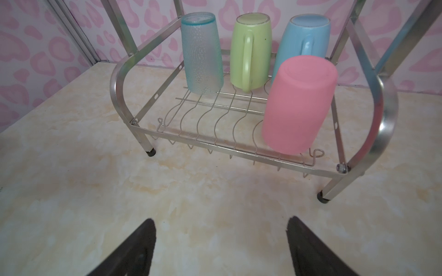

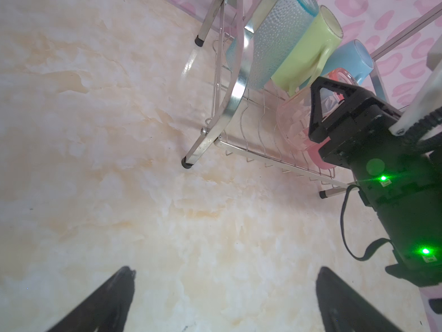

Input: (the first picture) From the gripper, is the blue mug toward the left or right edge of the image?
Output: Right
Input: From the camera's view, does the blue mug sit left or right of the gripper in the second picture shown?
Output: Right
